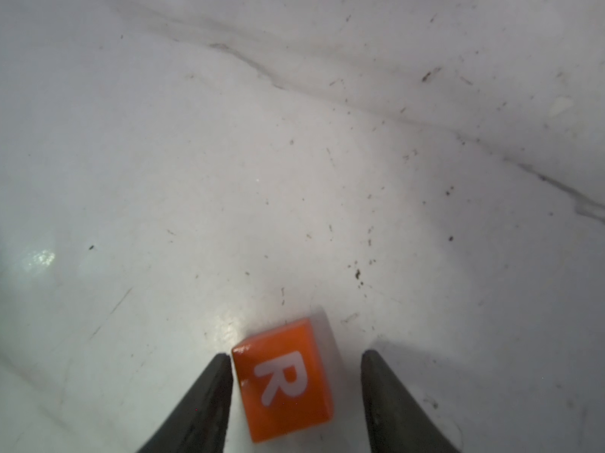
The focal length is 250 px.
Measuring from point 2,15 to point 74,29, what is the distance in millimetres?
62

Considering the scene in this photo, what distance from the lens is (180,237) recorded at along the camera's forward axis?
0.12 meters

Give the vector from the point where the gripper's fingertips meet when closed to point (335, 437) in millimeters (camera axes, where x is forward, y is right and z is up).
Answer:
(3, 16, -26)

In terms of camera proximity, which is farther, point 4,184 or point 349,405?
point 4,184

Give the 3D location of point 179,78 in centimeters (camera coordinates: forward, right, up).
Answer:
(13.2, -6.5, 7.4)

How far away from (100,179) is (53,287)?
5.5cm

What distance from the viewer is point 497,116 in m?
0.11

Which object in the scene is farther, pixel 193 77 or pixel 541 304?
pixel 193 77

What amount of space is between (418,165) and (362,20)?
0.243ft

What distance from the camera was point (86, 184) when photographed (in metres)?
0.13

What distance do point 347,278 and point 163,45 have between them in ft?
0.50

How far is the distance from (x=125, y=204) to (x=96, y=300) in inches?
1.74

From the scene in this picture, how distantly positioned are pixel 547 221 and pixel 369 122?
77 millimetres

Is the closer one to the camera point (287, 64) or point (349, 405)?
point (349, 405)

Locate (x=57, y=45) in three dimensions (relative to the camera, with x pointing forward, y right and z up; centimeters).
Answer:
(14.7, -14.9, 10.3)

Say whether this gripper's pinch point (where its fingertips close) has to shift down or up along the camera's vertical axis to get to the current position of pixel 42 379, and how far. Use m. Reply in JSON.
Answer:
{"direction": "down", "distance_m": 0.019}

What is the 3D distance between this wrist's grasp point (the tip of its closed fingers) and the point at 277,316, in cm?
1.8

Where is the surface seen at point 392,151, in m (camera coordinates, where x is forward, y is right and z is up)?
(0.112, 0.039, 0.031)

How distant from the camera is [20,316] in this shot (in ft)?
0.40

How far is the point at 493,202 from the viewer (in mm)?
104

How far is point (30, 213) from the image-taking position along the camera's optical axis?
0.427 ft

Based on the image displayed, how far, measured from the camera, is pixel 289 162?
11.7 centimetres

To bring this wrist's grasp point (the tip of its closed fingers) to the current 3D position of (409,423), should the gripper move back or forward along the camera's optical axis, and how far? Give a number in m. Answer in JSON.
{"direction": "back", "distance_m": 0.032}

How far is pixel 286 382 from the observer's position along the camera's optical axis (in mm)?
89

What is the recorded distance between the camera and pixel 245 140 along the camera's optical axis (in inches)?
4.78
